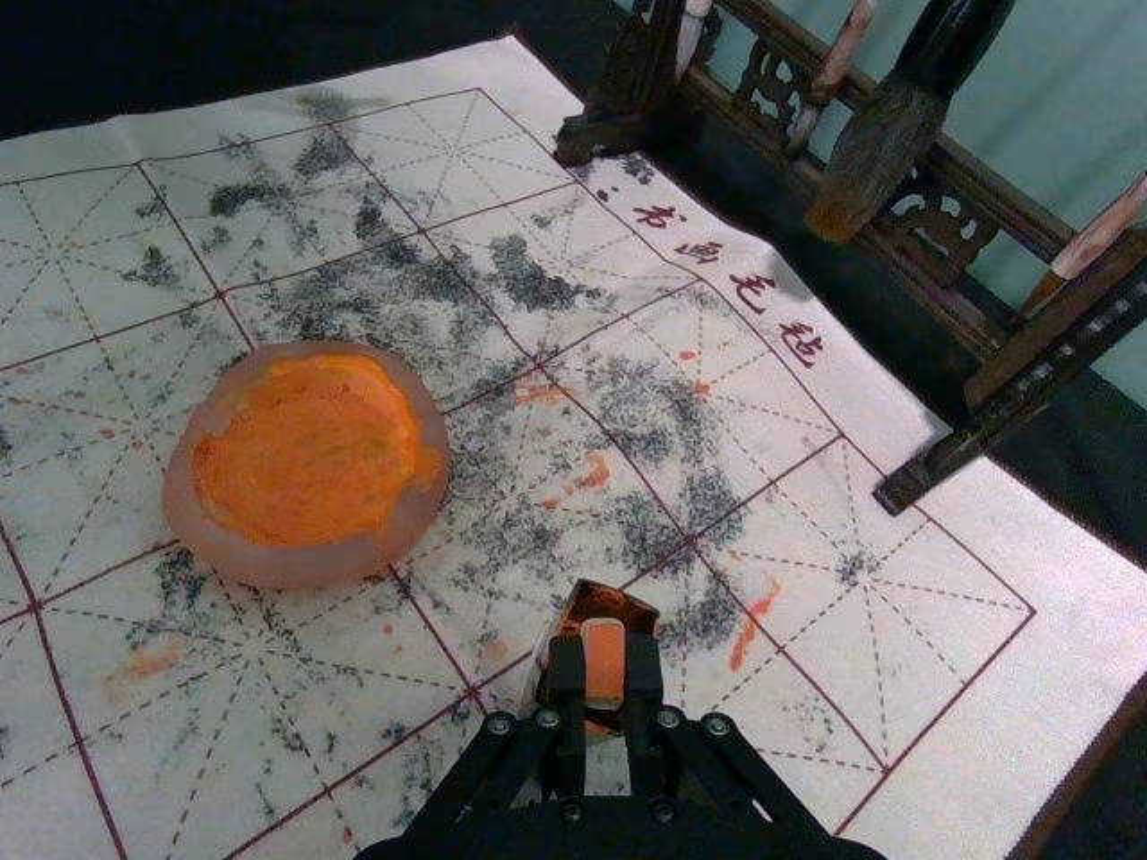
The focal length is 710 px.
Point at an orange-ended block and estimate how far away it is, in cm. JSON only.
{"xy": [604, 656], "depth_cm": 15.1}
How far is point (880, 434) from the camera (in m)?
0.315
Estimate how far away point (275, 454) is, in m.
0.246
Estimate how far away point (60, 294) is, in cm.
28.5
